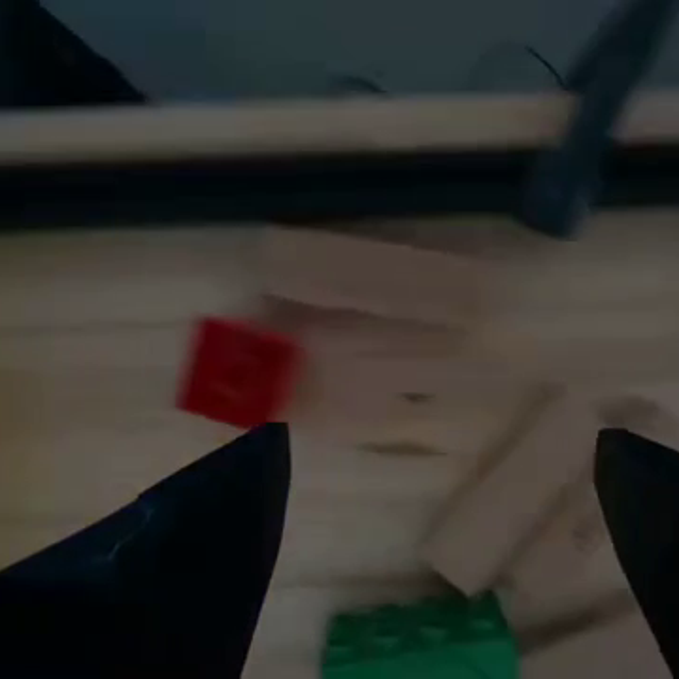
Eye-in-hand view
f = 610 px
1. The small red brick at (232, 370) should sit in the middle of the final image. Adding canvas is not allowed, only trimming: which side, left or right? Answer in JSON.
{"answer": "right"}
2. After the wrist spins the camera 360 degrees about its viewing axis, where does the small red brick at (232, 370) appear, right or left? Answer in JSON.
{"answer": "left"}
